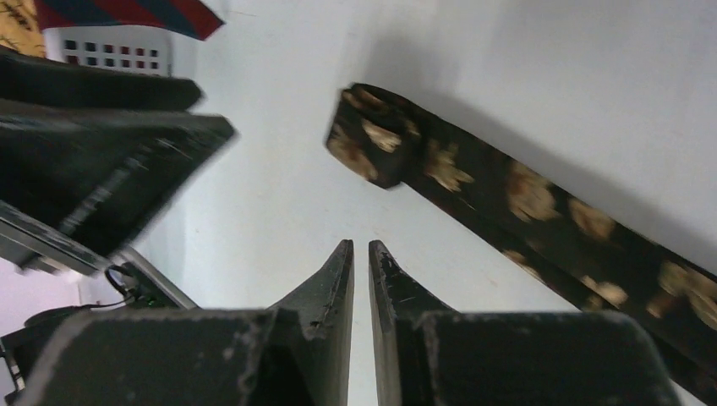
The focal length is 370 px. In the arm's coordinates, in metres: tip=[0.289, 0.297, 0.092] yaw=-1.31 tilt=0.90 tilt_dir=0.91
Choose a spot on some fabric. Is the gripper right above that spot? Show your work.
Fabric: at (605, 268)
Spot straight below the gripper: (441, 212)
Offset right in the picture ≈ 0.082 m
Offset up in the picture ≈ -0.012 m
Picture right, in the arm's axes = (cos(yaw), sin(yaw)) = (cos(-1.31), sin(-1.31)) = (0.258, -0.966)
Picture up, in the arm's axes = (-sin(yaw), cos(yaw)) = (0.966, 0.258)
Move = offset right × picture right + offset up × picture up = 0.082 × (0.258, -0.966) + (-0.012) × (0.966, 0.258) = (0.010, -0.082) m
New position = tip + move = (0.289, 0.297) + (0.010, -0.082) = (0.299, 0.215) m
Distance to move = √(0.010² + (-0.082)²) = 0.083 m
Lined up (within 0.02 m)? 0.083 ≥ 0.02, so no
